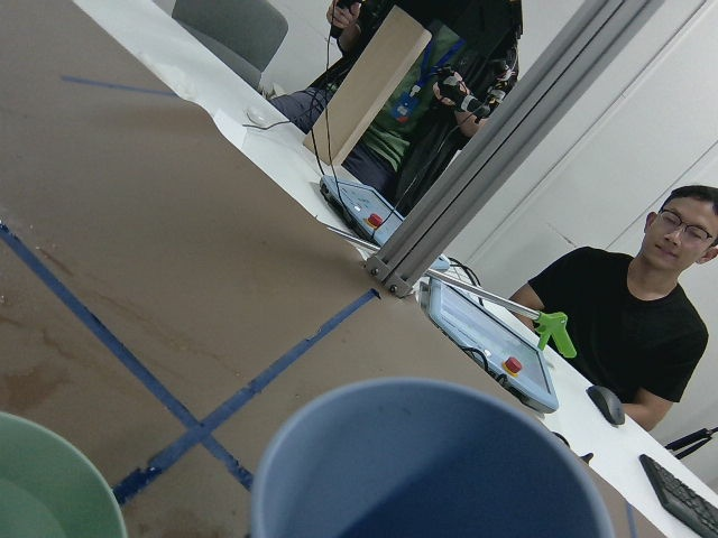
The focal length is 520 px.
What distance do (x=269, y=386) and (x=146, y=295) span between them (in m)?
0.113

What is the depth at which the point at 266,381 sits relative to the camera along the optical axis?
0.392m

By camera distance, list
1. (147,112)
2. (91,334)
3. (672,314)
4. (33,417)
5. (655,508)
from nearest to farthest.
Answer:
1. (33,417)
2. (91,334)
3. (147,112)
4. (655,508)
5. (672,314)

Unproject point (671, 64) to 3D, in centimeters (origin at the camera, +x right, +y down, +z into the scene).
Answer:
(131.8, -86.1, 218.9)

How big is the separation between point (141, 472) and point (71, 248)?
0.180 m

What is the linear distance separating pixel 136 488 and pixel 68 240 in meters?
0.196

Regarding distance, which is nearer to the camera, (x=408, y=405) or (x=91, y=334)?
(x=408, y=405)

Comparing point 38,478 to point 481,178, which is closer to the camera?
point 38,478

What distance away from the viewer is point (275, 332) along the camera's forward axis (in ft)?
1.467

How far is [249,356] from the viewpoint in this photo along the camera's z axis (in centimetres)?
40.1

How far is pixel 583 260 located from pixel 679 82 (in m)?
1.183

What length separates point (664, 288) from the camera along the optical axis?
4.842 feet

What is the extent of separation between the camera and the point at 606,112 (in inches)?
90.26

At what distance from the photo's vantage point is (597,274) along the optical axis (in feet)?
5.115

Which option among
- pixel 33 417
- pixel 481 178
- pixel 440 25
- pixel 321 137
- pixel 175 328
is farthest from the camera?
pixel 321 137

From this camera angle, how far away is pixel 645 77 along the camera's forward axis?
2225 mm

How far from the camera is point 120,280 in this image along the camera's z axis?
377 millimetres

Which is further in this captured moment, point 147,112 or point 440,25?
point 440,25

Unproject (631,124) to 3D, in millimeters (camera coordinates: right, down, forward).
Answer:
(1189, -626, 2277)

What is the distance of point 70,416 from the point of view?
0.897 feet

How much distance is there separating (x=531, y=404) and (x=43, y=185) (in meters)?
0.819

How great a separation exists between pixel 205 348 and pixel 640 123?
2413mm

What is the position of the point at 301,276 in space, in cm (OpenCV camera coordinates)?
(-6.3, 1.0, 55.2)
